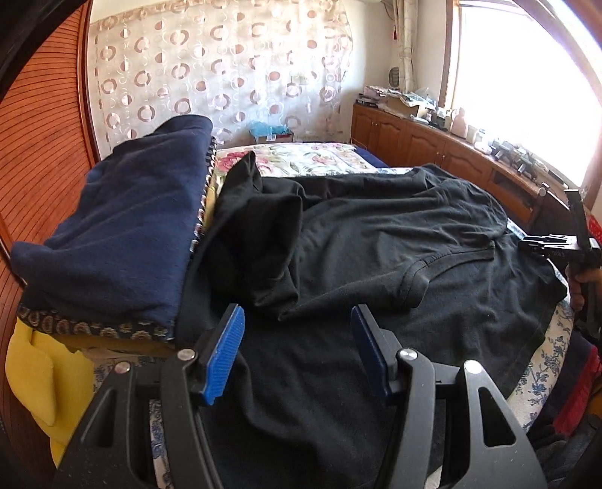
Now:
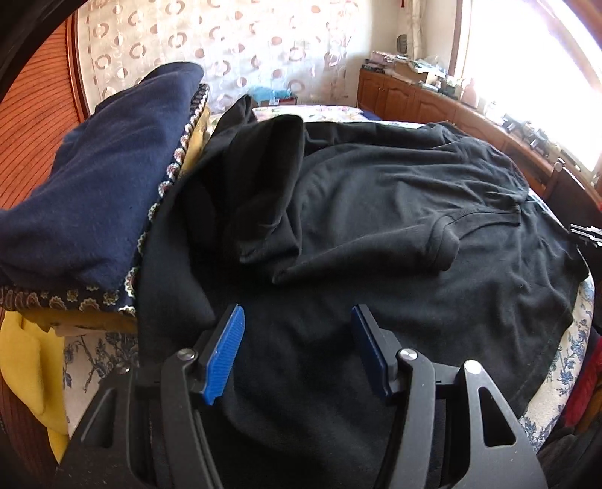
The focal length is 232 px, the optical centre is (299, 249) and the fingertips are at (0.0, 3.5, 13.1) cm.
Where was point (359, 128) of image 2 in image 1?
[349, 182]
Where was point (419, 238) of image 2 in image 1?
[392, 284]
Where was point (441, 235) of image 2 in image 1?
[411, 280]
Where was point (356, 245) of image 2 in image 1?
[342, 291]
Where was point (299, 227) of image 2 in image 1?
[298, 277]
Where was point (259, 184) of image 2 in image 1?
[268, 248]
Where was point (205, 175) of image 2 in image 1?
[223, 235]
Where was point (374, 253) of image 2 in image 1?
[355, 297]
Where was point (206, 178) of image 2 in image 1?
[224, 237]
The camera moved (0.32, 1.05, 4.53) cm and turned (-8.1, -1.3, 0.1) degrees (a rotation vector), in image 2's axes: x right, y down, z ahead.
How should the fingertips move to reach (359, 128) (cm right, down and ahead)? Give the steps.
In image 1: (349, 182)
Lens distortion: too large to triangulate
Depth by eye ≈ 24.4 cm
Right of the camera ≈ 7.2 cm
Down from the camera ≈ -14.6 cm
Offset = (right, down, depth) - fingertips = (7.2, -14.6, 24.4) - (0.0, 3.5, 13.1) = (7.2, -18.1, 11.3) cm
Between the fingers? no
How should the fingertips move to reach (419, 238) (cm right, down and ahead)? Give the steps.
In image 1: (392, 284)
Lens distortion: too large to triangulate
Depth by eye ≈ 14.5 cm
Right of the camera ≈ 8.3 cm
Down from the camera ≈ -0.8 cm
Offset = (right, down, depth) - fingertips = (8.3, -0.8, 14.5) - (0.0, 3.5, 13.1) = (8.3, -4.3, 1.4) cm
Between the fingers? no
